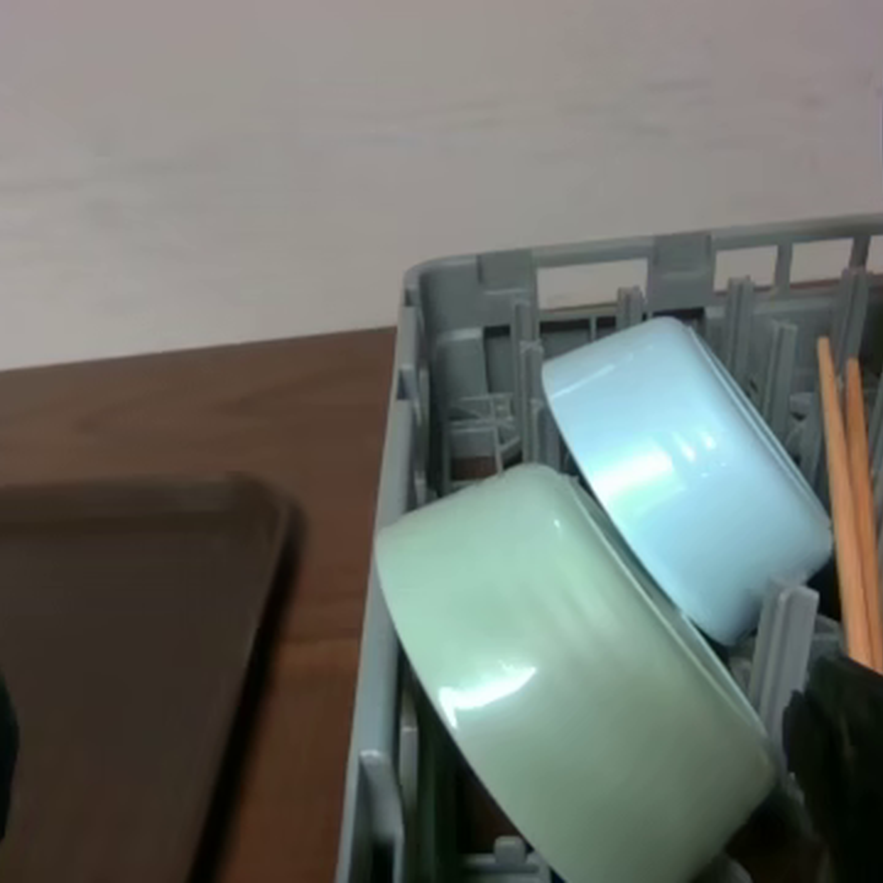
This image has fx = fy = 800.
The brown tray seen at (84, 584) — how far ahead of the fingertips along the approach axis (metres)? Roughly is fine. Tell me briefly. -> Roughly 0.25 meters.
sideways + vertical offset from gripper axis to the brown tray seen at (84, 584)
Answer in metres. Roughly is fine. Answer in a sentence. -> The gripper should go 0.15 meters left and 0.16 meters down.
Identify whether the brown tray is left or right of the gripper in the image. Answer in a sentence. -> For the brown tray, it's left.
